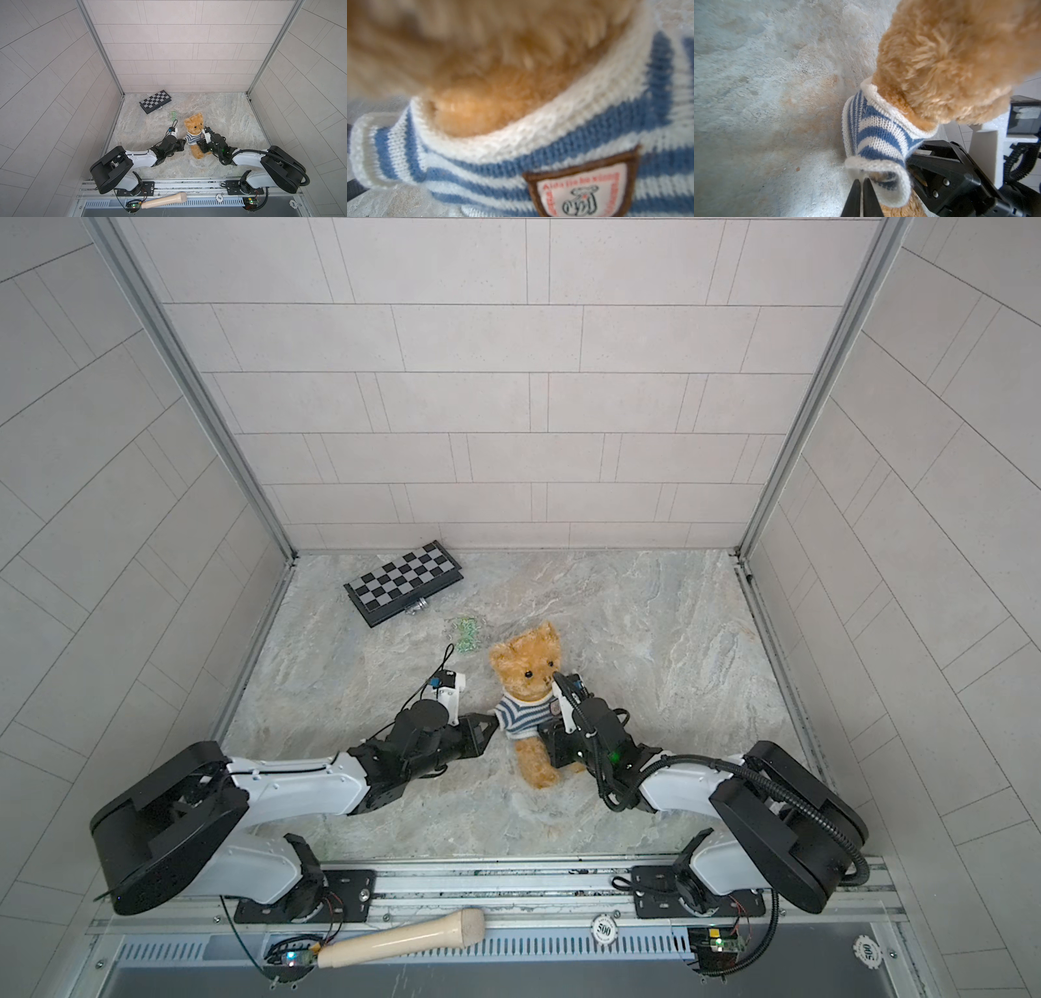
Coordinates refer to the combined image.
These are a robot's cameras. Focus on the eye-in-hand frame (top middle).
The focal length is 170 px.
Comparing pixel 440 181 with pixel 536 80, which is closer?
pixel 536 80

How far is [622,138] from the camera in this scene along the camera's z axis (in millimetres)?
50

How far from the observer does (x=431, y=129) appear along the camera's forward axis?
0.217 ft

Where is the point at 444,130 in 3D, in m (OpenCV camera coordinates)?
(-0.028, 0.008, 0.064)

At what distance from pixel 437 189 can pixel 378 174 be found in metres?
0.041

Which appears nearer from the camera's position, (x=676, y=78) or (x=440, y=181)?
(x=676, y=78)

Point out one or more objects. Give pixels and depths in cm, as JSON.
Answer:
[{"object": "sewn badge", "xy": [581, 193], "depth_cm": 5.6}]

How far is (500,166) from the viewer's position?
5.7 centimetres

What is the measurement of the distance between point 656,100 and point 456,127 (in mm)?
67

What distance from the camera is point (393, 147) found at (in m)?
0.096

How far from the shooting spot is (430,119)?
6.7 cm

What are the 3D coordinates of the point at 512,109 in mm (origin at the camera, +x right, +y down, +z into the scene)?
(-3, 1, 56)

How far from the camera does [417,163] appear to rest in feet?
0.297

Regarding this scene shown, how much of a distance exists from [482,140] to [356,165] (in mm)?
91

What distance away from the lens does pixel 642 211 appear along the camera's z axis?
0.058 m

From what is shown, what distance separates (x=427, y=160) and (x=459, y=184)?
0.082 ft

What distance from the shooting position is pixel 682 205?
0.054 metres
